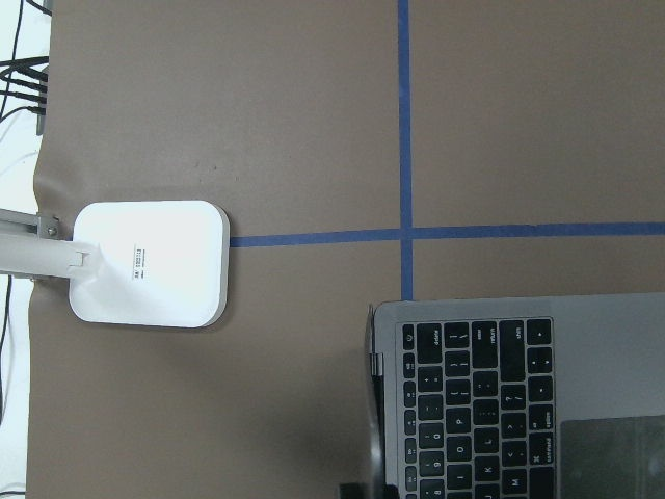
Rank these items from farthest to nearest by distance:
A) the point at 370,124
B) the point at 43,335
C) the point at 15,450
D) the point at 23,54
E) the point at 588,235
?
the point at 23,54
the point at 15,450
the point at 43,335
the point at 370,124
the point at 588,235

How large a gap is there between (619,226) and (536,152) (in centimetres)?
8.6

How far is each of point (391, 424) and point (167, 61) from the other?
42.5 cm

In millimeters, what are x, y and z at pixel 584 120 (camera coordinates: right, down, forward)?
(202, -105, 386)

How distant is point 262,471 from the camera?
432 mm

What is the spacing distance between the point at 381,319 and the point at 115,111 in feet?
1.309

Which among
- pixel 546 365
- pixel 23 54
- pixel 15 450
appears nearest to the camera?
pixel 546 365

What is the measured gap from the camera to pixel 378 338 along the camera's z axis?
26.8 cm

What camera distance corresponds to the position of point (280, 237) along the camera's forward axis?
44.8cm

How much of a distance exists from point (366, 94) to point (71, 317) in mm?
374

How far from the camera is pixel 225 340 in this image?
45.3 cm

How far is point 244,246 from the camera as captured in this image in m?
0.457

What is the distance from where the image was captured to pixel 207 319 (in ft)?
1.466

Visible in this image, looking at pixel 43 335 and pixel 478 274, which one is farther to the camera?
pixel 43 335

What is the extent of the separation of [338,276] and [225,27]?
27.6 centimetres

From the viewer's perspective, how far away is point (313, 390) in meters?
0.427

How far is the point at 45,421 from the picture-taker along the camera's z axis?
0.499m

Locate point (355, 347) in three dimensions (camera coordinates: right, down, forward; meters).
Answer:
(0.020, 0.084, 0.420)

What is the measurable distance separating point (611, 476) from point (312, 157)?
0.328 metres

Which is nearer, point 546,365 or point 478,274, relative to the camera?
point 546,365

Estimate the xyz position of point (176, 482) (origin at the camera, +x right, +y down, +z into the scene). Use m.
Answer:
(-0.147, 0.218, 0.454)

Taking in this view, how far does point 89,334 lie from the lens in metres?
0.493

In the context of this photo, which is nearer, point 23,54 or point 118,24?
point 118,24
